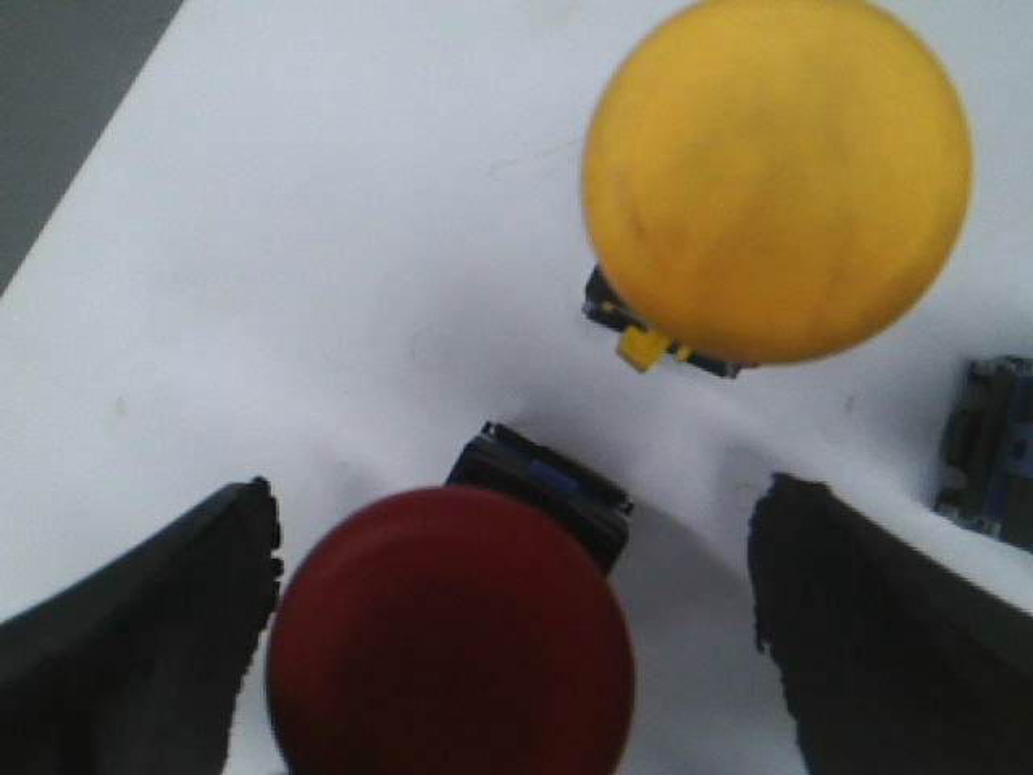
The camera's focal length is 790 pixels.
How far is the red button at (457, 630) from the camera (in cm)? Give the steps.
Real size ~ 3.7 cm
Edges: (273, 630), (625, 630)
Size in pixels = 625 - 273 = 352 px
Distance = focal length * real size / size in pixels = 790 * 3.7 / 352 = 8.3 cm
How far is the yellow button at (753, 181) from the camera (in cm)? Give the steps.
Real size ~ 3.8 cm
Edges: (583, 181), (969, 181)
Size in pixels = 969 - 583 = 386 px
Distance = focal length * real size / size in pixels = 790 * 3.8 / 386 = 7.8 cm
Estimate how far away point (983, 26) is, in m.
0.151
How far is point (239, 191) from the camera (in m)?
0.164
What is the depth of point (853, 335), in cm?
7.9
